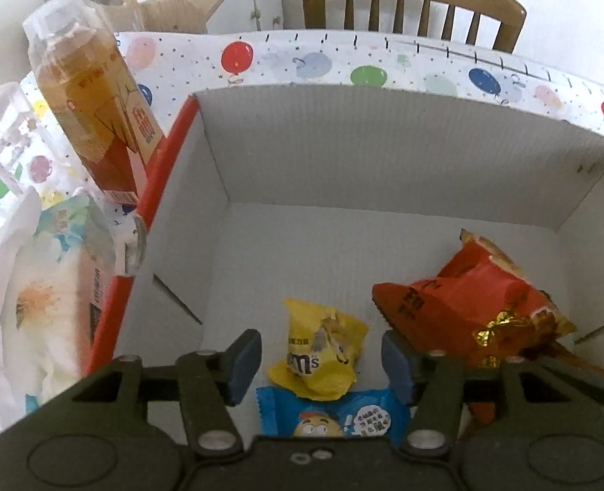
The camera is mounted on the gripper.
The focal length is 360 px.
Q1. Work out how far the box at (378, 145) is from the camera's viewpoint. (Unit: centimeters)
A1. The depth is 20.7 cm.

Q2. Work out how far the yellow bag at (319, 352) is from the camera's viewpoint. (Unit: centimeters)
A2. The depth is 17.8 cm.

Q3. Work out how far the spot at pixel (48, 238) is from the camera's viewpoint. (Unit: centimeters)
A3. The depth is 18.2 cm.

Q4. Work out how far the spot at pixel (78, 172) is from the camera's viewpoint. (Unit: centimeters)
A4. The depth is 26.3 cm.

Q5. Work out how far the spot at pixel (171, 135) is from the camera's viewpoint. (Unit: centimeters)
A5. The depth is 17.0 cm.

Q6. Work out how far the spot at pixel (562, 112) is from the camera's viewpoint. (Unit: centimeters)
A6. The depth is 32.0 cm.

